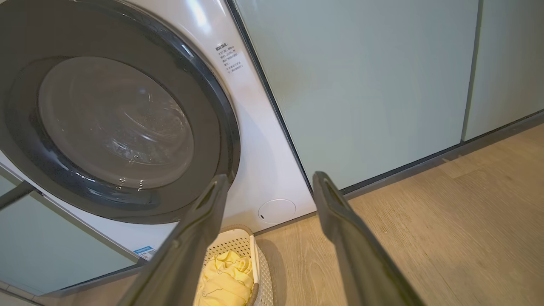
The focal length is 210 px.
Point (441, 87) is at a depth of 17.5 inches.
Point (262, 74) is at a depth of 15.0 inches.
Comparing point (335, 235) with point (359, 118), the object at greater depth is point (359, 118).
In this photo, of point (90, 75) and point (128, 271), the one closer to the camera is point (90, 75).
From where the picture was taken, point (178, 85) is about 13.8 inches away.
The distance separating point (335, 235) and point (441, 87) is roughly 21.2 inches.
